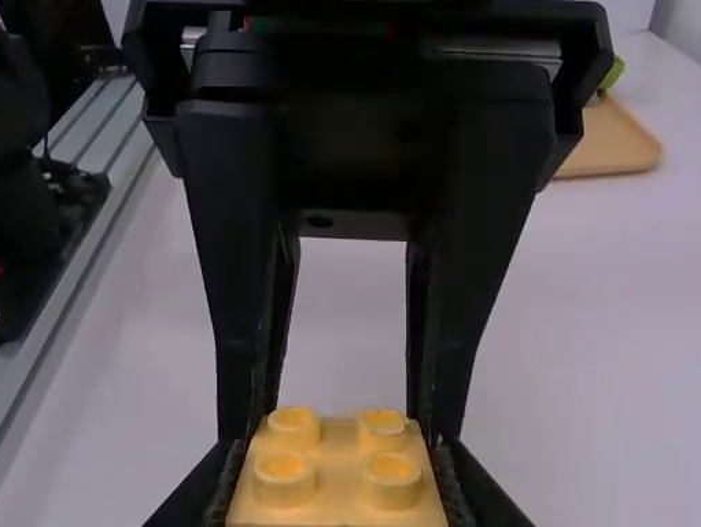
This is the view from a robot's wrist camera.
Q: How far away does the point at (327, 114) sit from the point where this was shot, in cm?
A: 10.7 cm
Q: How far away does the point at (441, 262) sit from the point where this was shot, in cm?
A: 10.1 cm
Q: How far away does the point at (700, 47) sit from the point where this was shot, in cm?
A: 70.8 cm
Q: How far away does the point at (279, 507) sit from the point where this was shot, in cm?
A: 7.5 cm
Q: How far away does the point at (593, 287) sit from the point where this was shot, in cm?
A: 38.8 cm
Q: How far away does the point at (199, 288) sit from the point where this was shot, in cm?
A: 42.0 cm
